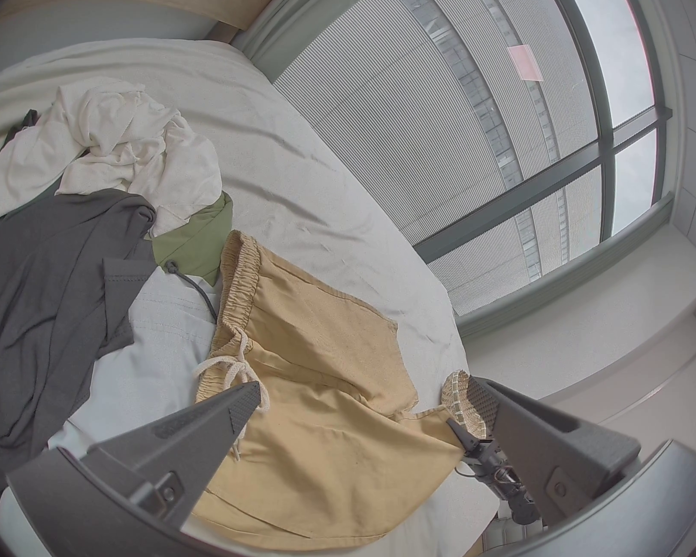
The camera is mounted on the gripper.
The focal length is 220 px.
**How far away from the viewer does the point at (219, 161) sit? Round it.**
14 in

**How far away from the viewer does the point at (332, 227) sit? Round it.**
23 in

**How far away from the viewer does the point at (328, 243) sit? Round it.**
21 in

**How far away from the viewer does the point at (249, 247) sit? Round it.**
11 in

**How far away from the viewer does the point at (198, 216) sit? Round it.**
10 in

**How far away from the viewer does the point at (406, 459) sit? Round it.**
12 in

